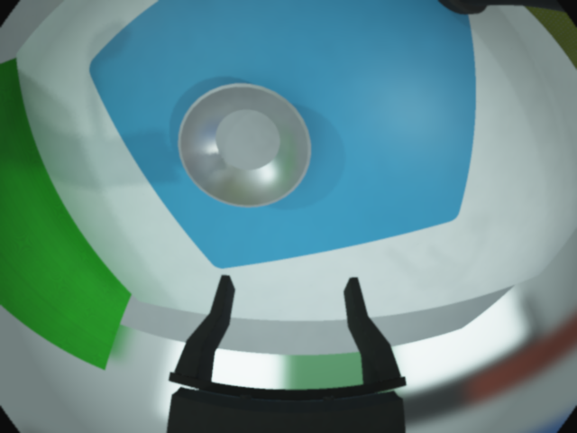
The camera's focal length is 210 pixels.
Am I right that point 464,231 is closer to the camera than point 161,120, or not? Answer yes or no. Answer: No.
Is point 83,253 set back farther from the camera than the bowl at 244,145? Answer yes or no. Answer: Yes.
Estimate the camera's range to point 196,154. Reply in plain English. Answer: I'd say 21.5 cm.
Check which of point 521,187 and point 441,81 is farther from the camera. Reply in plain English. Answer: Point 521,187 sits farther back.
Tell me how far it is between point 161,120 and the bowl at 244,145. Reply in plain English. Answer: Best guess: 10.8 cm.
